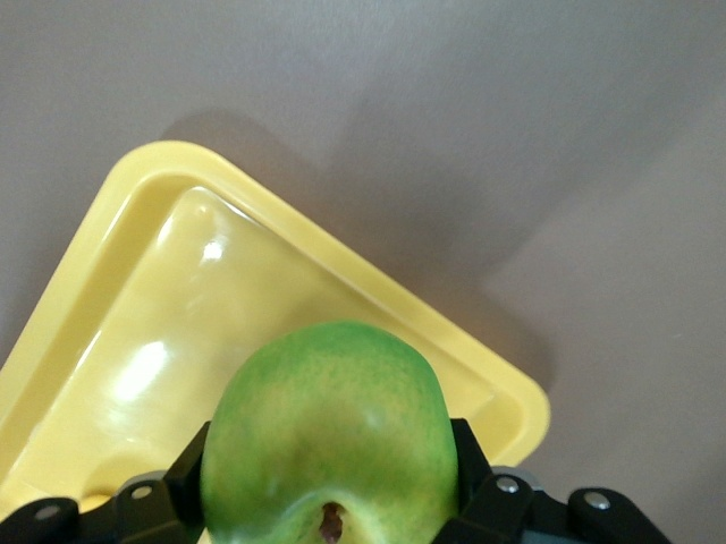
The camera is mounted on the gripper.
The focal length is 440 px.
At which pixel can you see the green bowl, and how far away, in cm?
Green bowl not visible.

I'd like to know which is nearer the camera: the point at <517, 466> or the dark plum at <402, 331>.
Can't see any dark plum.

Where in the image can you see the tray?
<171, 295>

